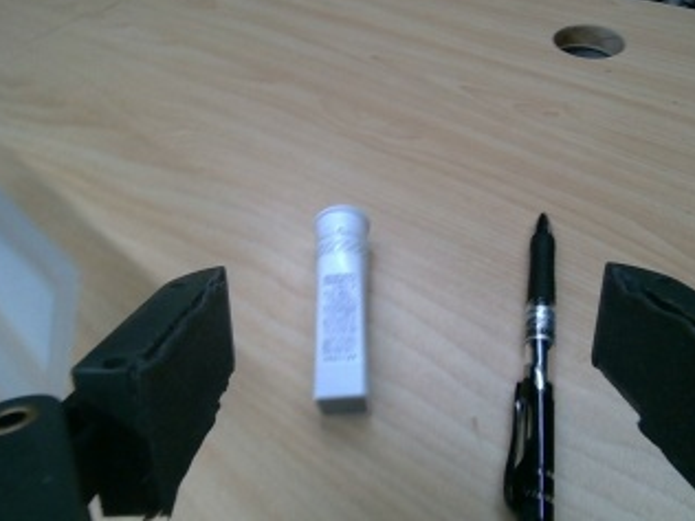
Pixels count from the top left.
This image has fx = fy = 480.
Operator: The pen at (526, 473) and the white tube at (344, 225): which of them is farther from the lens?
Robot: white tube
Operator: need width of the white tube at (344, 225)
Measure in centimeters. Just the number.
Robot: 1.9
